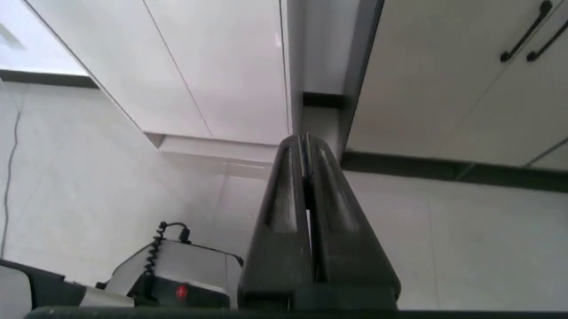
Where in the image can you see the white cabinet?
(213, 72)

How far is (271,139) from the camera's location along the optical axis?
4.358 ft
